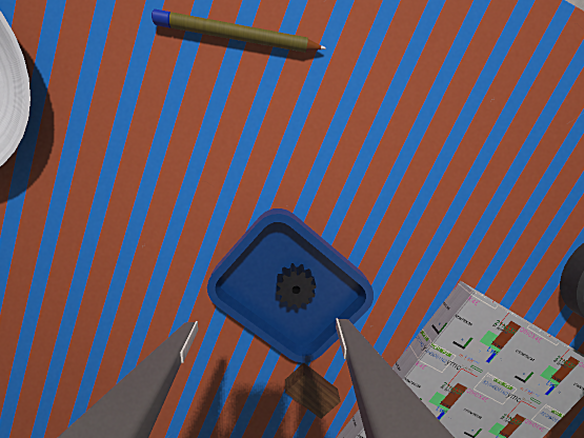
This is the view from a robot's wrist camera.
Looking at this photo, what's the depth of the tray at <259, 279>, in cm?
Maybe 27.3 centimeters.

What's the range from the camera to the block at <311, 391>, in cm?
About 29.1 centimeters.

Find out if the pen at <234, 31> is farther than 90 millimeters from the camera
Yep.

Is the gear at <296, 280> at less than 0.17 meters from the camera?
Nope.

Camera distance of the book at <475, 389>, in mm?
Approximately 292 millimeters.

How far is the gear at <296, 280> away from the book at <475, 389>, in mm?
203 millimeters or so.

